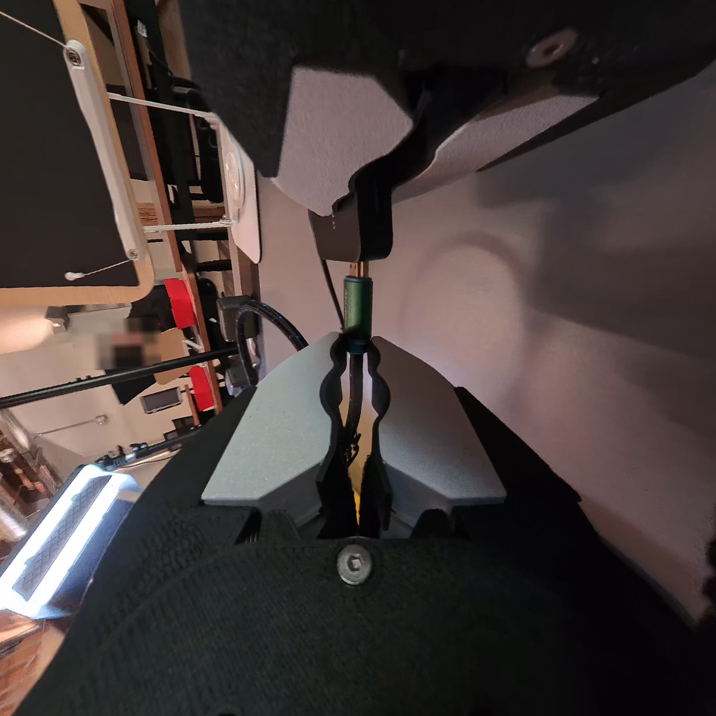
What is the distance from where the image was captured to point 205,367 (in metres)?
2.015

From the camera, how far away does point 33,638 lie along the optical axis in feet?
11.956

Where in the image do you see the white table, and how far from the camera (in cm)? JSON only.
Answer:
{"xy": [581, 310], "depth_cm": 12.3}

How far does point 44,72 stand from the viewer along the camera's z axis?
0.301 metres

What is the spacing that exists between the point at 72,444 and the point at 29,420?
67.3 cm

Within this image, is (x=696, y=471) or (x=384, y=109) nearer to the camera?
(x=384, y=109)

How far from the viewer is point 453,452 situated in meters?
0.073

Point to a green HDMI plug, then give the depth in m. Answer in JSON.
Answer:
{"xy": [358, 306], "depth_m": 0.123}

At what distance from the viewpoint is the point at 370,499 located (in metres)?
0.132

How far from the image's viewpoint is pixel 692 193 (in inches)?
3.60

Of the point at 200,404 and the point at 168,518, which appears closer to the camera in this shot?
the point at 168,518

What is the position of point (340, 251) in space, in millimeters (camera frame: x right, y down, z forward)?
(-7, -43, 121)

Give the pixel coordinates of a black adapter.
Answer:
(232, 314)

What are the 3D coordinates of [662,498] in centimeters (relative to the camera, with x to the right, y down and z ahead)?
(11.6, 5.4, 11.5)

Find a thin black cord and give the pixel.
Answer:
[331, 286]

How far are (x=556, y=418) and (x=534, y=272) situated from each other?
2.71 inches

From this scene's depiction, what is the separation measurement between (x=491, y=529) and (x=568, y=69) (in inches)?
3.37

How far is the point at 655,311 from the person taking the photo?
0.105m

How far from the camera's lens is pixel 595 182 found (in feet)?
0.361

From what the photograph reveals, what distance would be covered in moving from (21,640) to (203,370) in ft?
15.027

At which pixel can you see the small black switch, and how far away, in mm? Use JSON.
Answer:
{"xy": [350, 236], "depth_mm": 109}

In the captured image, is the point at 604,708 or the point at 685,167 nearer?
the point at 604,708
